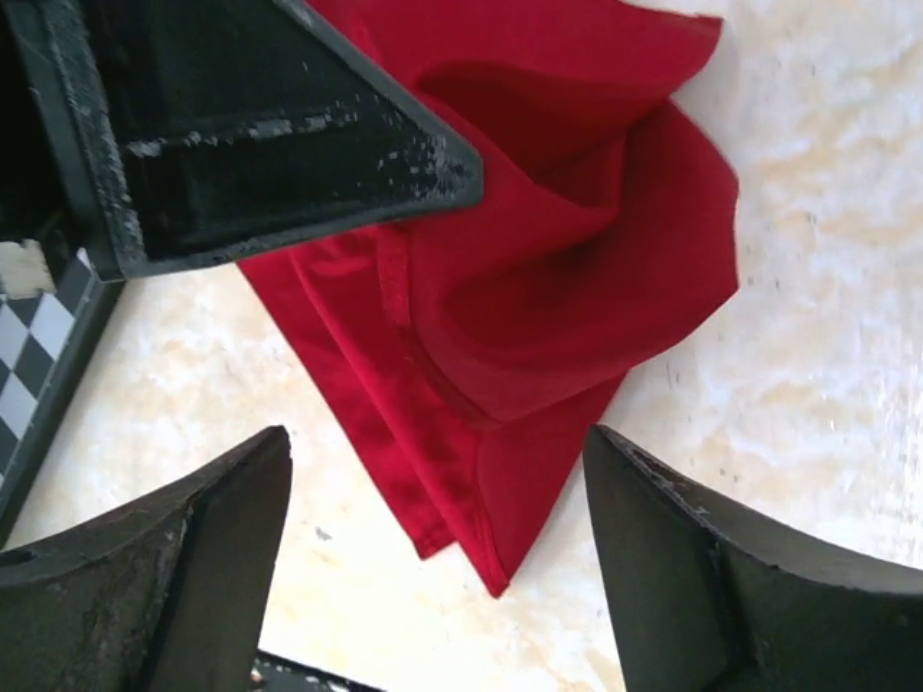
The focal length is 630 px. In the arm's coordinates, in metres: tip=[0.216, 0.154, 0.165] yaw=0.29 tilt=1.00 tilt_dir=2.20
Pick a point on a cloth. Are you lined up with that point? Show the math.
Cloth: at (433, 332)
Where the gripper would land if lowered straight down: (586, 410)
Offset right in the picture ≈ -0.007 m
Offset up in the picture ≈ 0.025 m
Picture right, in the arm's axes = (cos(yaw), sin(yaw)) = (cos(0.29), sin(0.29)) = (0.958, 0.286)
Picture up, in the arm's axes = (-sin(yaw), cos(yaw)) = (-0.286, 0.958)
Move = offset right × picture right + offset up × picture up = -0.007 × (0.958, 0.286) + 0.025 × (-0.286, 0.958) = (-0.014, 0.022) m
New position = tip + move = (0.216, 0.154) + (-0.014, 0.022) = (0.202, 0.176) m
Length of the move = √((-0.014)² + 0.022²) = 0.026 m
Lined up (within 0.02 m)? 0.026 ≥ 0.02, so no
